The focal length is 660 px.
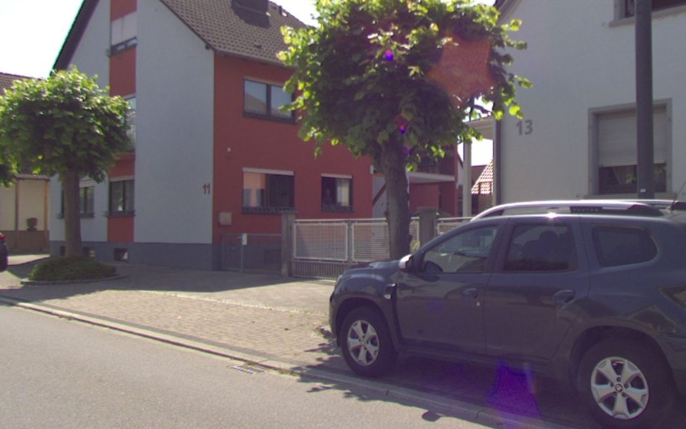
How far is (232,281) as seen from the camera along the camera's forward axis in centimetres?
1616

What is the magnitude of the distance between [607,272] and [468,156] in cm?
957

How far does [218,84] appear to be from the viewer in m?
19.1

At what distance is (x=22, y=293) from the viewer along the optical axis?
14.9m

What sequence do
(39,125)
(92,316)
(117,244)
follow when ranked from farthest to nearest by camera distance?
1. (117,244)
2. (39,125)
3. (92,316)

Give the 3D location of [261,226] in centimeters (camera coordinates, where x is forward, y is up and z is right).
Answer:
(2009, -33, -239)

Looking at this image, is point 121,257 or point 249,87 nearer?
point 249,87

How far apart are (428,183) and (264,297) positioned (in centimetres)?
1866

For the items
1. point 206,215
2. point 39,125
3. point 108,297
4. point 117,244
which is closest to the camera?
point 108,297

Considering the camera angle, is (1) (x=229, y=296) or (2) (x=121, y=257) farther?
(2) (x=121, y=257)

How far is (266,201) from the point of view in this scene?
23093mm

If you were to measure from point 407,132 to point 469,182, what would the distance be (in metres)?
5.63

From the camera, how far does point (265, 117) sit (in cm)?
2031

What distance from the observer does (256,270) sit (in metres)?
17.8

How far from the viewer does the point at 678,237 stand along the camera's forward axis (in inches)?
175

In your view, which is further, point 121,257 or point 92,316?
point 121,257

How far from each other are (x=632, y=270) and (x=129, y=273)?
16.7 meters

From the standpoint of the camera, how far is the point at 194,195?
64.4ft

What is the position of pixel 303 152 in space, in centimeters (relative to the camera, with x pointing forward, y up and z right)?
(2120, 192, -123)

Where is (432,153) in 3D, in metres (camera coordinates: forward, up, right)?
(10.81, 0.99, 1.50)

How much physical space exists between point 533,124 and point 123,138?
38.4 ft

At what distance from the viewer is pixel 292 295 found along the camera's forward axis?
13.1 meters

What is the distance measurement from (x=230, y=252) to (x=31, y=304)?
6.88 metres
